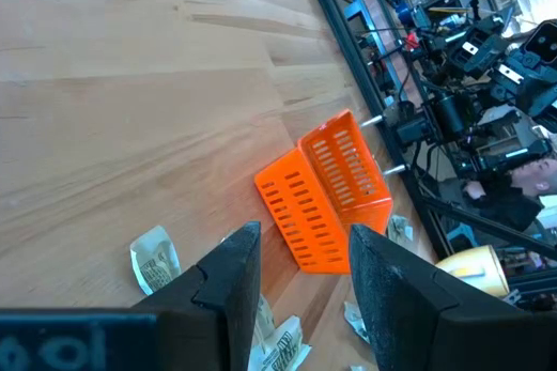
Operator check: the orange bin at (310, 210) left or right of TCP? Right
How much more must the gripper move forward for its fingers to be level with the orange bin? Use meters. 0.132 m
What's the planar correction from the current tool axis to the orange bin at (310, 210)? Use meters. 0.013 m right, then 0.049 m down
